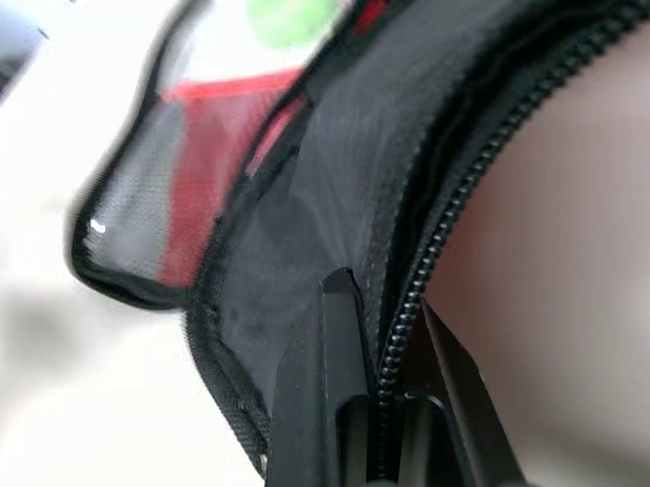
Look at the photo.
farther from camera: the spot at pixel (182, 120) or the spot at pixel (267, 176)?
The spot at pixel (182, 120).
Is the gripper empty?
No, it isn't.
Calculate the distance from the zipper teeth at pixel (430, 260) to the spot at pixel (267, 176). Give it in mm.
118 mm.
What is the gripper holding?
It is holding the zippered edge of a black fabric case or bag.
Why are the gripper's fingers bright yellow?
The gripper's fingers are actually black, not yellow.
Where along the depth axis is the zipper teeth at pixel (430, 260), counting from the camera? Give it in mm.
65 mm.
